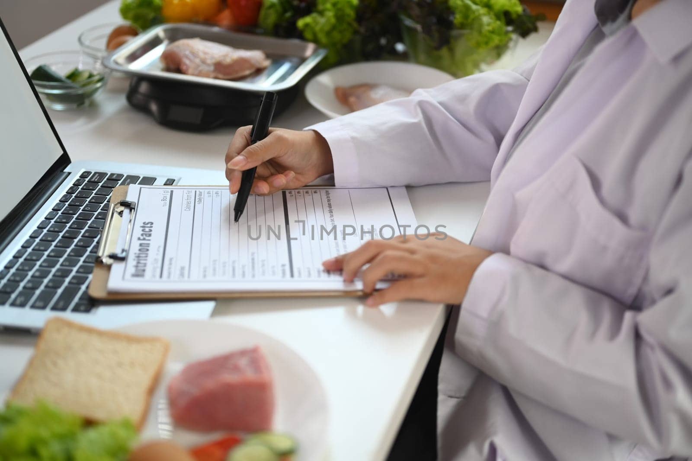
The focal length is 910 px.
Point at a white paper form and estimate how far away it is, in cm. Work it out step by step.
Pixel: (252, 243)
Edges: (113, 265), (415, 221)
Apparent size = sqrt((415 - 113)^2 + (265 - 221)^2) = 305 px
Physical size: about 28.8 cm
Distance = focal length * physical size / apparent size = 910 * 28.8 / 305 = 85.9 cm
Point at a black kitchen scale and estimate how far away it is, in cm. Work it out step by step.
Pixel: (200, 103)
Edges: (128, 100), (287, 107)
Apparent size = sqrt((287 - 128)^2 + (107 - 100)^2) = 159 px
Physical size: about 19.4 cm
Distance = focal length * physical size / apparent size = 910 * 19.4 / 159 = 111.0 cm
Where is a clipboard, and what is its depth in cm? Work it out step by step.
Pixel: (121, 254)
Edges: (98, 248), (364, 294)
Apparent size = sqrt((364 - 98)^2 + (294 - 248)^2) = 270 px
Physical size: about 24.1 cm
Distance = focal length * physical size / apparent size = 910 * 24.1 / 270 = 81.2 cm
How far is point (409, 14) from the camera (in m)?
1.240
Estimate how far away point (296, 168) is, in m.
0.949
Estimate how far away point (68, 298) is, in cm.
78.0
